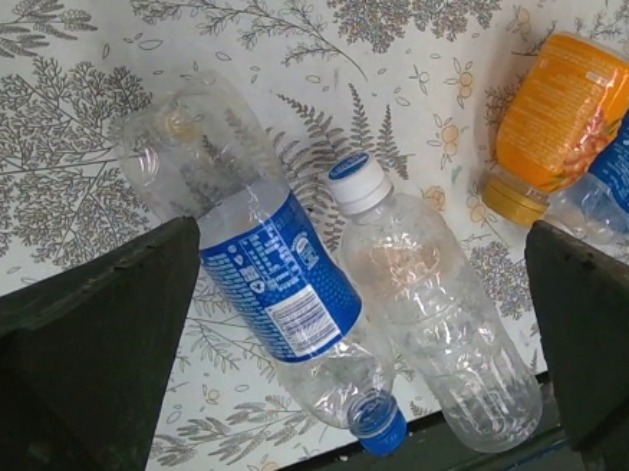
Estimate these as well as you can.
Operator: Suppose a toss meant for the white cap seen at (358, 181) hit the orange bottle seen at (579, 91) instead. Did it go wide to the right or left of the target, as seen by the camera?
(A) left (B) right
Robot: (B) right
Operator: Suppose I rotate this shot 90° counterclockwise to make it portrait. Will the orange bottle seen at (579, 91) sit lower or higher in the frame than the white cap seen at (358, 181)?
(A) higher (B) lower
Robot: (A) higher
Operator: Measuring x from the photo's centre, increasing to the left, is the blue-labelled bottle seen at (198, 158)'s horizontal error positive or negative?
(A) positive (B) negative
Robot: (A) positive
